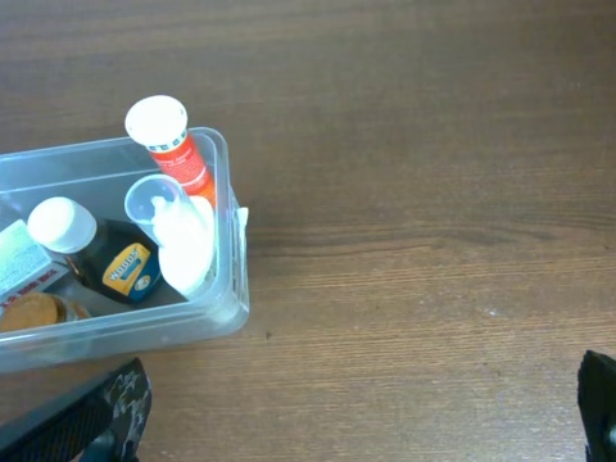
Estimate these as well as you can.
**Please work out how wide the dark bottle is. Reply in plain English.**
About 4.5 cm.

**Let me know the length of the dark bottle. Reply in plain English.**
Roughly 9.9 cm.

